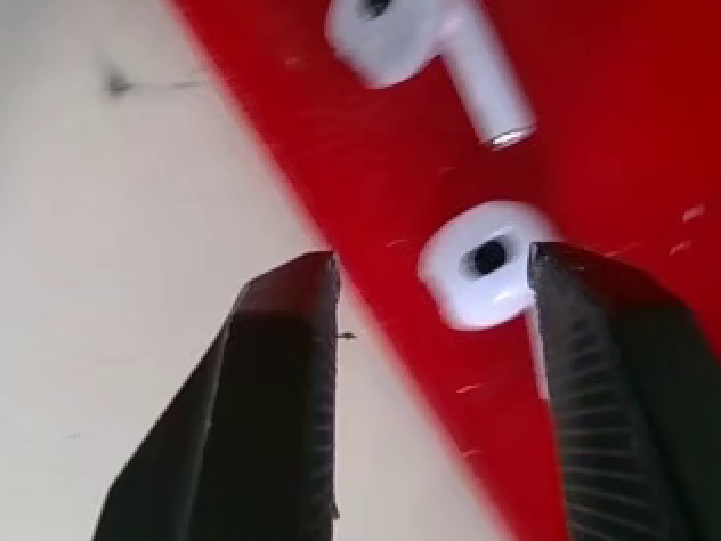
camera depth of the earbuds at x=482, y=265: 0.135 m
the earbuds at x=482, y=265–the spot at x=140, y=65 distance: 0.061 m
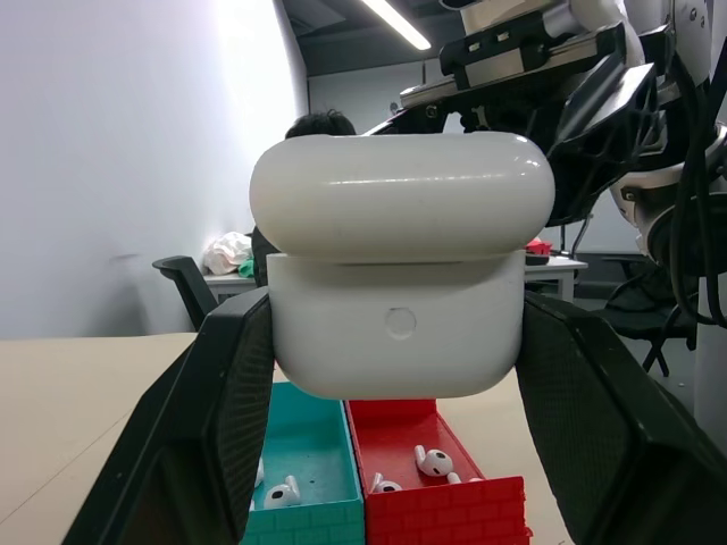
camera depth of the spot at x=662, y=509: 0.062 m
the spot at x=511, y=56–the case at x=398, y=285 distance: 0.111 m
